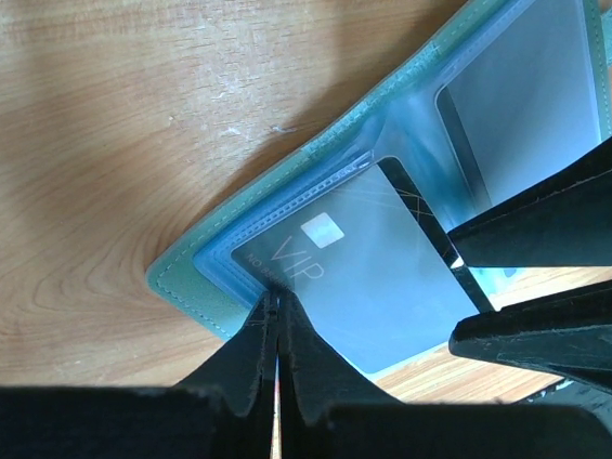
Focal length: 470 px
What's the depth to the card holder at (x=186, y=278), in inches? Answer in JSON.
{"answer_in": 5.3}

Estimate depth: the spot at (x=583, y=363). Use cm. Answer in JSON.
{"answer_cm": 12.1}

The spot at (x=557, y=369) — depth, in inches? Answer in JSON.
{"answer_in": 5.0}

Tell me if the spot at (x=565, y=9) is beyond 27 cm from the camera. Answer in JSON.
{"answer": false}

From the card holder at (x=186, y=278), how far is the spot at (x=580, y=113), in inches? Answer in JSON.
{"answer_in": 5.6}

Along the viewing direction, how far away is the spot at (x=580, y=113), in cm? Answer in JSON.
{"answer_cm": 16.6}

